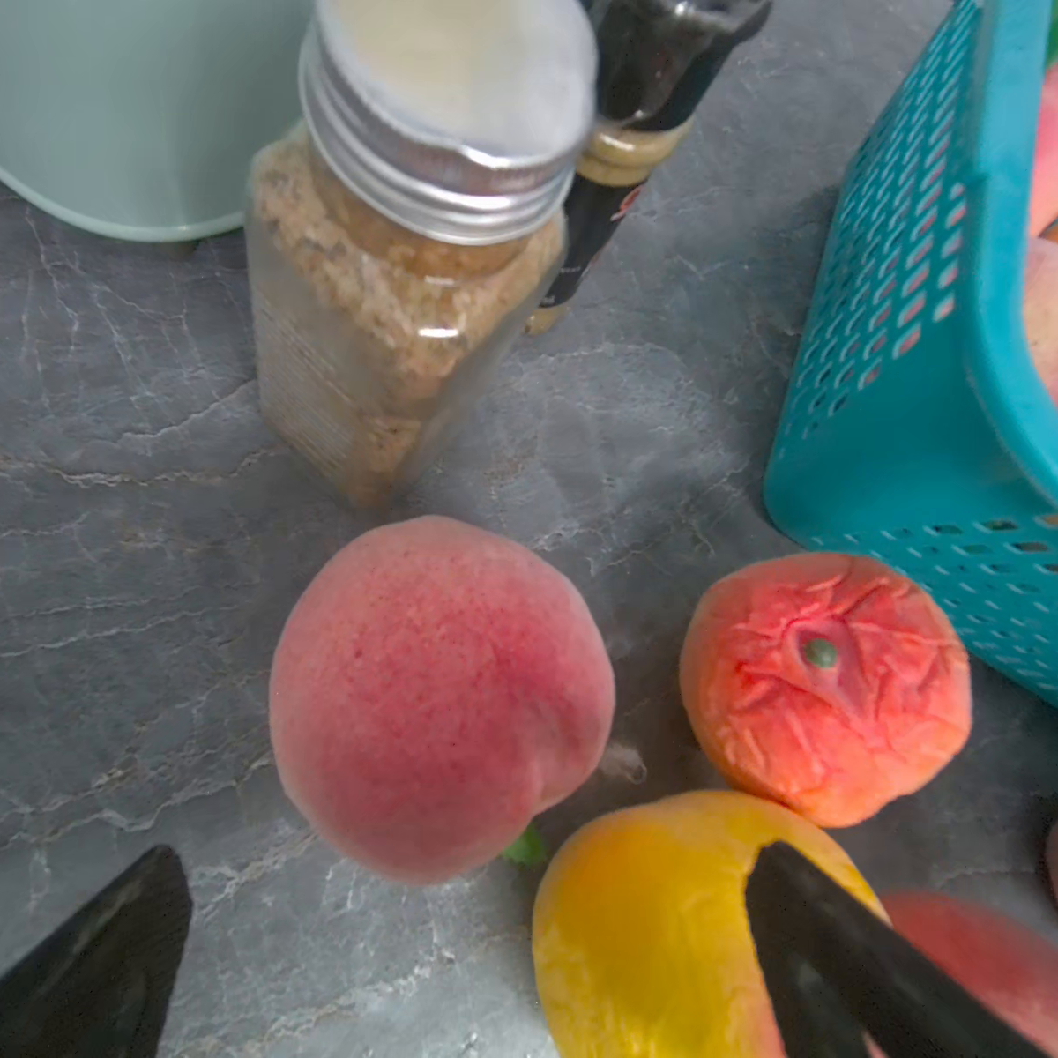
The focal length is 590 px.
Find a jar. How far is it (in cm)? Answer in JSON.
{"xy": [409, 196], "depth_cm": 8.1}
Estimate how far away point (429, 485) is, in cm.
18.8
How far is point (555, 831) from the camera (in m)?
0.173
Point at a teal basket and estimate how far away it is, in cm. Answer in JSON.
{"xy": [932, 468], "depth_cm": 14.8}
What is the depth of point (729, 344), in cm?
23.9
